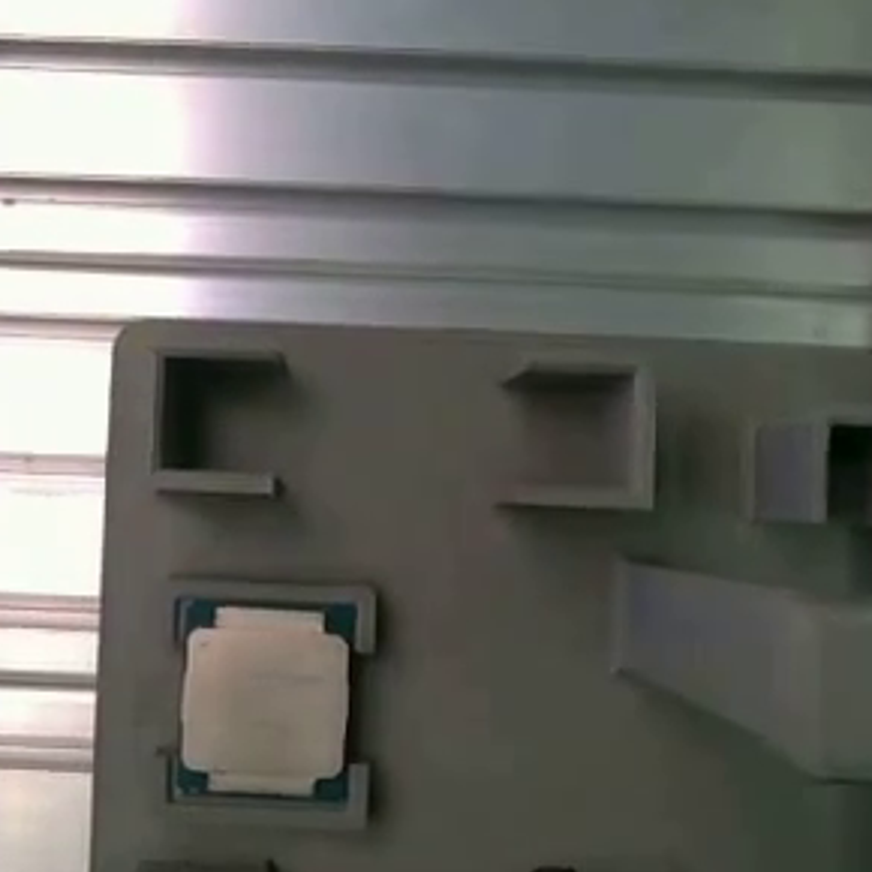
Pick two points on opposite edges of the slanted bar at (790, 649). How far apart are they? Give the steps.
Real size: about 2.7 cm
Opposite edges: (776, 752), (799, 594)
Size in pixels = sqrt((799 - 776)^2 + (752 - 594)^2) = 160 px
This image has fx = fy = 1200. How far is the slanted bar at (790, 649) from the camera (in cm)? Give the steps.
Distance = focal length * real size / size in pixels = 1200 * 2.7 / 160 = 20.2 cm
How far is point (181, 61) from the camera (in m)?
0.343
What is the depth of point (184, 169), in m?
0.341
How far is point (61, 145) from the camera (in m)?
0.342
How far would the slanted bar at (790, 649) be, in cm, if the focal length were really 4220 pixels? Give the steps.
Distance = focal length * real size / size in pixels = 4220 * 2.7 / 160 = 71.2 cm
